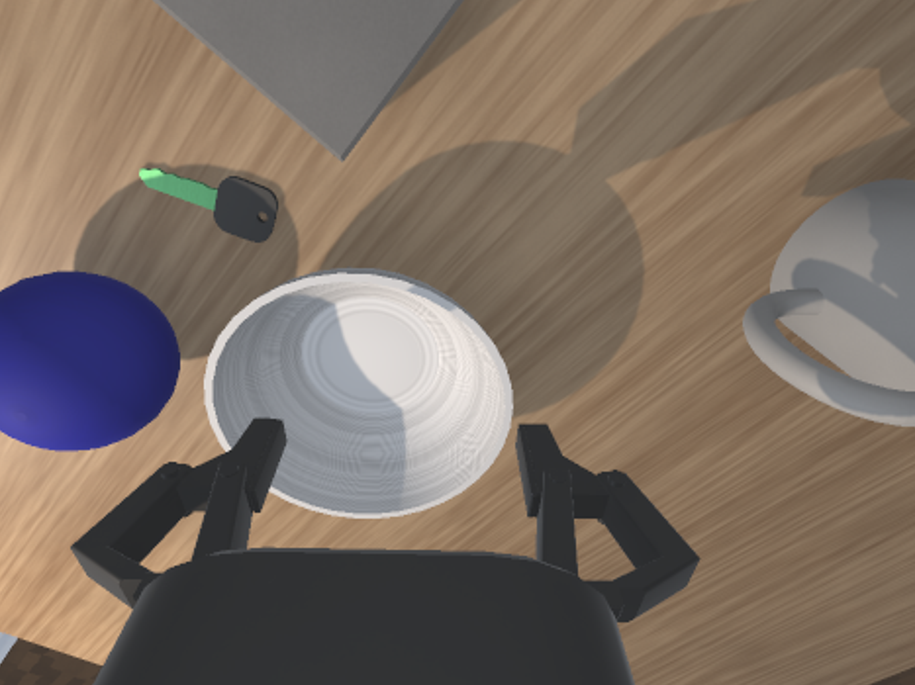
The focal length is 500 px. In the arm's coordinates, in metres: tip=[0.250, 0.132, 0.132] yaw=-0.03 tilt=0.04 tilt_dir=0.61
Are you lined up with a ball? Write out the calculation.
Ball: at (69, 361)
Spot straight below the gripper: (407, 317)
Error right in the image ≈ -0.106 m
Error up in the image ≈ 0.011 m, ignoring height (the point only appears below the landing spot because of the viewpoint)
Image right, in the arm's axes = (cos(yaw), sin(yaw)) = (cos(-0.03), sin(-0.03)) = (1.000, -0.030)
Image up, in the arm's axes = (-sin(yaw), cos(yaw)) = (0.030, 1.000)
Move = error right * image right + error up * image up = -0.106 * (1.000, -0.030) + 0.011 * (0.030, 1.000) = (-0.106, 0.014) m
Target = tip + move = (0.250, 0.132) + (-0.106, 0.014) = (0.144, 0.146) m
Distance to move = sqrt((-0.106)^2 + 0.014^2) = 0.107 m
Lined up (within 0.02 m)? 0.107 >= 0.02, so no
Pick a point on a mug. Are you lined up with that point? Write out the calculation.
Mug: at (861, 306)
Spot straight below the gripper: (407, 317)
Error right in the image ≈ 0.155 m
Error up in the image ≈ 0.027 m
Image right, in the arm's axes = (cos(yaw), sin(yaw)) = (cos(-0.03), sin(-0.03)) = (1.000, -0.030)
Image up, in the arm's axes = (-sin(yaw), cos(yaw)) = (0.030, 1.000)
Move = error right * image right + error up * image up = 0.155 * (1.000, -0.030) + 0.027 * (0.030, 1.000) = (0.156, 0.022) m
Target = tip + move = (0.250, 0.132) + (0.156, 0.022) = (0.406, 0.154) m
Distance to move = sqrt(0.156^2 + 0.022^2) = 0.158 m
Lined up (within 0.02 m)? 0.158 >= 0.02, so no
